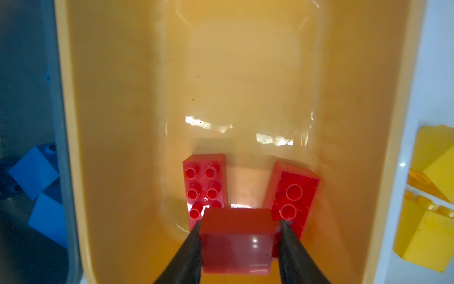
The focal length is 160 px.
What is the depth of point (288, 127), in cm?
13.9
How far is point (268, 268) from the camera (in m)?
0.081
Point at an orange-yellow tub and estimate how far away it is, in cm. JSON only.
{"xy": [262, 81], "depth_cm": 13.5}
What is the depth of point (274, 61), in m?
0.133
